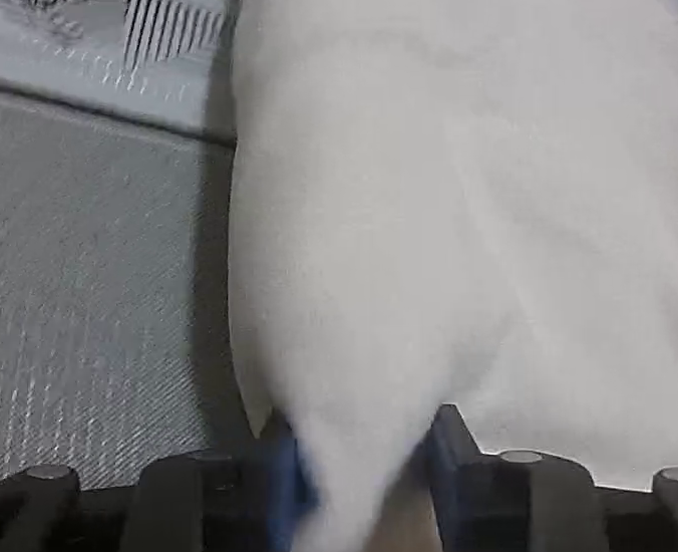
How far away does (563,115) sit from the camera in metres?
0.231

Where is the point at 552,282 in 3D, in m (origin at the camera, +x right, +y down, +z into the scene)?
(0.059, 0.002, 0.202)

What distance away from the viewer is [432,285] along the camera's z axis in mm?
176

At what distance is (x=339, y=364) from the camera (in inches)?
6.15

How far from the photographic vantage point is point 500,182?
20.8 centimetres

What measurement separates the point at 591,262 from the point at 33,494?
169 millimetres

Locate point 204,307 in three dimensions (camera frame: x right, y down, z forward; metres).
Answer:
(-0.037, 0.009, 0.201)

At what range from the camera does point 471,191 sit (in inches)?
7.89

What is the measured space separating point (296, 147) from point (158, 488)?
0.107m

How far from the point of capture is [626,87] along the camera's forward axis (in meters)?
0.250

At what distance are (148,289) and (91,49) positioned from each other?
7.7cm

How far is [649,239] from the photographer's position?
0.222 m

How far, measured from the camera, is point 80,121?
0.661 feet

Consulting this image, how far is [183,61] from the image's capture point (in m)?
0.224

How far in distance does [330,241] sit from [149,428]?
66mm

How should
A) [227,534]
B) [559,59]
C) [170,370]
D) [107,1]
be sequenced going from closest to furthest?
[227,534] → [170,370] → [107,1] → [559,59]

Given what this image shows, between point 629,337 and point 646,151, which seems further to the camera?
point 646,151

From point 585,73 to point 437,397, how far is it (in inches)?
5.52

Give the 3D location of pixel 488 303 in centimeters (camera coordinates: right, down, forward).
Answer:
(3.8, 0.7, 18.5)

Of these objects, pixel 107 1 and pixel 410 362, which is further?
pixel 107 1

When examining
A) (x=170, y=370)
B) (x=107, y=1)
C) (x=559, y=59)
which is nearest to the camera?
(x=170, y=370)

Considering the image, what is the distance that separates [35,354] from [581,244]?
0.154m
